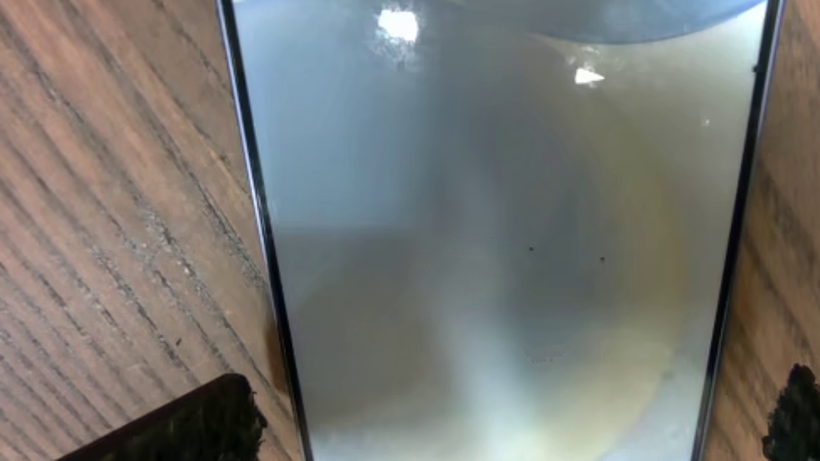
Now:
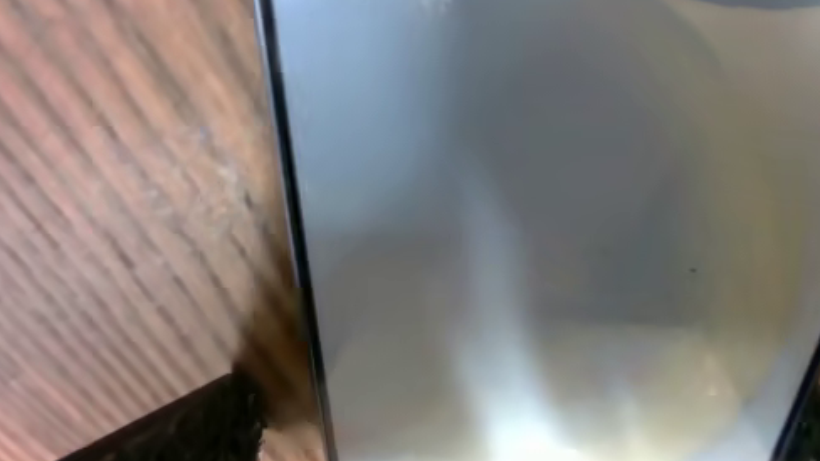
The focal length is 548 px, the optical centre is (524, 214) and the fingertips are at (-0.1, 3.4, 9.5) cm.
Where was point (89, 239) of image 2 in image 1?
[23, 282]
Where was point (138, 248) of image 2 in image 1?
[68, 287]
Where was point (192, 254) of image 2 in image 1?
[118, 289]
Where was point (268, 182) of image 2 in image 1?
[184, 217]
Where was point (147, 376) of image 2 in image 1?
[80, 407]
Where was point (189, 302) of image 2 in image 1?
[118, 333]
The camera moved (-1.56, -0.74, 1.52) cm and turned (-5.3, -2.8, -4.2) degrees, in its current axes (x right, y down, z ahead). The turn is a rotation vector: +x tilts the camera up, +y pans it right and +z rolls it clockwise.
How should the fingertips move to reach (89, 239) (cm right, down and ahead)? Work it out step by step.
In image 1: (23, 282)
Lens distortion: small
Corrected for the turn = (23, 282) rotated by (5.3, 2.8, 4.2) degrees = (70, 195)
Shift in y = 195 − 239 = -44 px
Pixels from centre = 195 − 214 = -19 px
Depth = (focal length × move down − pixels from centre × move ahead) / shift = (548 × (-0.74) − (-19) × 1.52) / (-44) = (-405.52 − (-28.88)) / (-44) = -376.64 / (-44) = 8.6 cm
Right of the camera = (x − centre x) × depth / focal length = (89 − 524) × 8.6 / 548 = -6.8 cm
Down from the camera = (y − centre y) × depth / focal length = (239 − 214) × 8.6 / 548 = 0.4 cm
From the fingertips = (right, down, depth) − fingertips = (-6.8, 0.4, 8.6) − (-0.1, 3.4, 9.5) = (-6.7, -3.0, -0.9) cm
Between the fingers? no
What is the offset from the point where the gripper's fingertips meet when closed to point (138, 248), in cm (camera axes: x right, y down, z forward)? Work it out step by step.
In image 1: (68, 287)
Lens distortion: small
Corrected for the turn = (68, 287) rotated by (5.3, 2.8, 4.2) degrees = (112, 203)
Shift in y = 203 − 248 = -45 px
Pixels from centre = 203 − 214 = -11 px
Depth = (focal length × move down − pixels from centre × move ahead) / shift = (548 × (-0.74) − (-11) × 1.52) / (-45) = (-405.52 − (-16.72)) / (-45) = -388.8 / (-45) = 8.6 cm
Right of the camera = (x − centre x) × depth / focal length = (138 − 524) × 8.6 / 548 = -6.1 cm
Down from the camera = (y − centre y) × depth / focal length = (248 − 214) × 8.6 / 548 = 0.5 cm
From the fingertips = (right, down, depth) − fingertips = (-6.1, 0.5, 8.6) − (-0.1, 3.4, 9.5) = (-6.0, -2.9, -0.9) cm
Between the fingers? no
